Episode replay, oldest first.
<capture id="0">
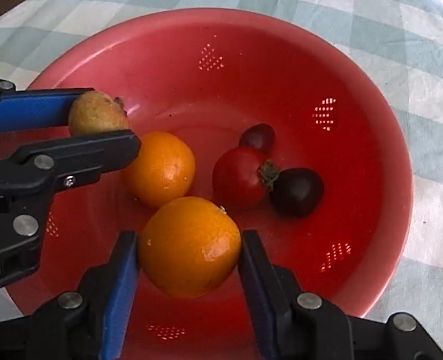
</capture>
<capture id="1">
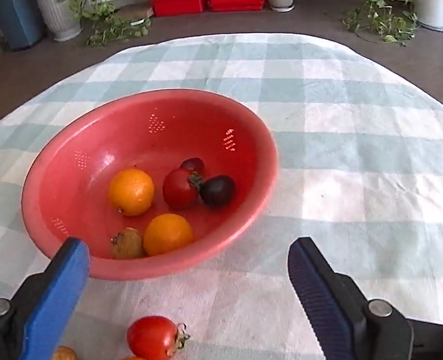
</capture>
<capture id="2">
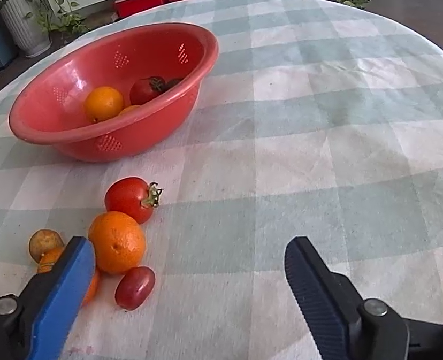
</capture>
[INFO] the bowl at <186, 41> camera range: 29.6 cm.
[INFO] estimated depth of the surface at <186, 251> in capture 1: 17.7 cm.
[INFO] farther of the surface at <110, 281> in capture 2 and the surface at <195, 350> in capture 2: The surface at <110, 281> in capture 2.
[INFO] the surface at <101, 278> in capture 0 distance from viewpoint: 8.5 cm.
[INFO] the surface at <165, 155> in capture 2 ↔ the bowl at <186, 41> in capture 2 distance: 12.2 cm.
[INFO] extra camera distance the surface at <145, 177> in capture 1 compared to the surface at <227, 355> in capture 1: 7.1 cm.
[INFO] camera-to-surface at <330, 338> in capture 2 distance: 7.9 cm.
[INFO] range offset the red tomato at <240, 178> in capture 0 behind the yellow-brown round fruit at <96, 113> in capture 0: 3.2 cm.
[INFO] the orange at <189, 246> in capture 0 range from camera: 10.4 cm.
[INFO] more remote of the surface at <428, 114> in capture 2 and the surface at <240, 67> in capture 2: The surface at <240, 67> in capture 2.
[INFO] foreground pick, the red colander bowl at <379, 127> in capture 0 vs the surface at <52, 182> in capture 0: The surface at <52, 182> in capture 0.
